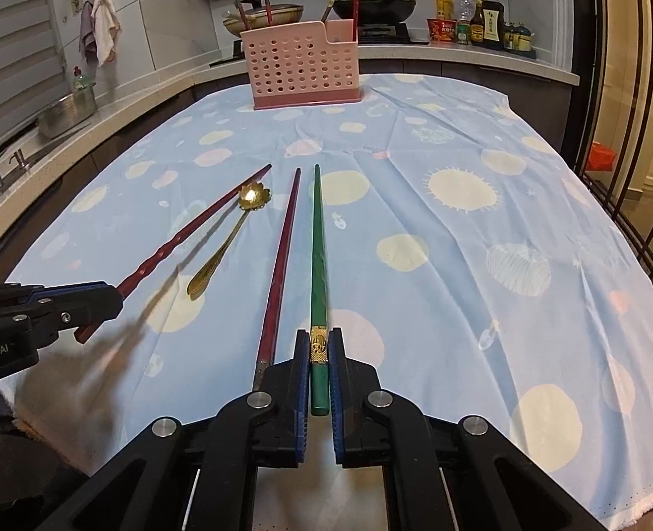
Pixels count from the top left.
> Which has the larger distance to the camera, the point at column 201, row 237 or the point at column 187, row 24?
The point at column 187, row 24.
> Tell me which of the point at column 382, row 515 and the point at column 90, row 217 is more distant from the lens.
The point at column 90, row 217.
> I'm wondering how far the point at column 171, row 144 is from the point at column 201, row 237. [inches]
11.3 inches.
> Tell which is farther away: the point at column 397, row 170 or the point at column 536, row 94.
The point at column 536, row 94.
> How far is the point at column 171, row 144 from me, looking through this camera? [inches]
16.1 inches.
